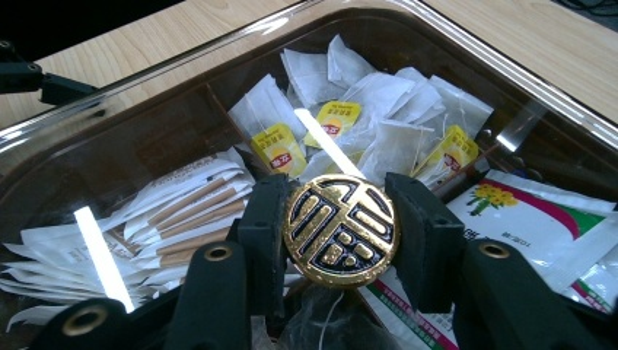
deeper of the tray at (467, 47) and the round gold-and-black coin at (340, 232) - the tray
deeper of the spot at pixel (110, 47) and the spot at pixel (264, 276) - the spot at pixel (110, 47)
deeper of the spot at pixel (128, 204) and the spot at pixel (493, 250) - the spot at pixel (128, 204)
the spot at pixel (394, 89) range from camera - 17 cm
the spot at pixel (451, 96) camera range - 18 cm
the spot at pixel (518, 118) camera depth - 16 cm
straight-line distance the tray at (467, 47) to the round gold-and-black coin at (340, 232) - 14 cm
